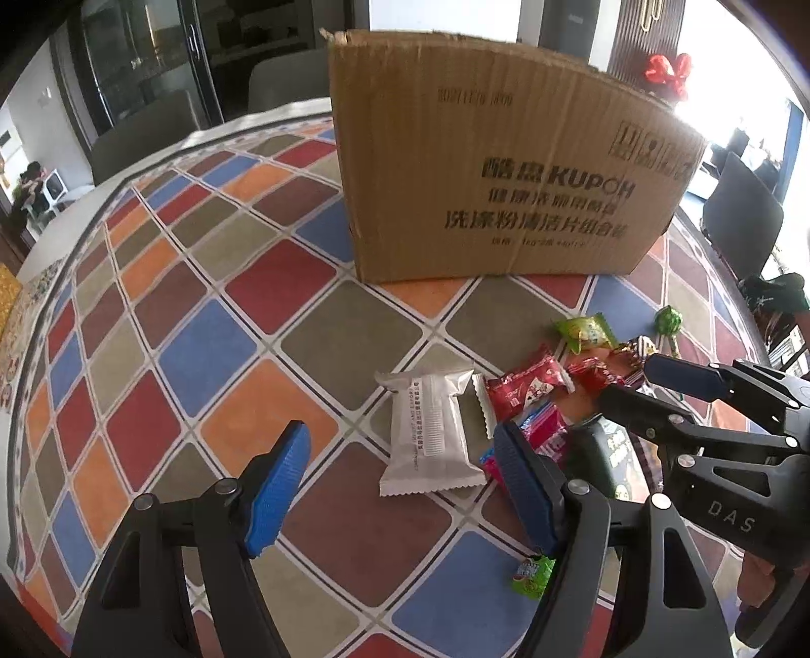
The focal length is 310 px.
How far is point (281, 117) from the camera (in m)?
0.397
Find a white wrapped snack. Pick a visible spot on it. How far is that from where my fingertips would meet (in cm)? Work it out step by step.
Where the fingertips would meet: pixel (401, 425), depth ~ 13.1 cm
White wrapped snack: pixel (431, 430), depth ~ 13.4 cm
Forward = object depth - fingertip depth = 13.4 - 13.1 = 0.3 cm
Right of the fingertips ~ 1.3 cm
Down from the fingertips ~ 0.4 cm
Distance = sqrt(forward**2 + right**2 + down**2) = sqrt(0.3**2 + 1.3**2 + 0.4**2) = 1.4 cm
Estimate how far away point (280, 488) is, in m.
0.082
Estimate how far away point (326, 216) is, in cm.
24.1
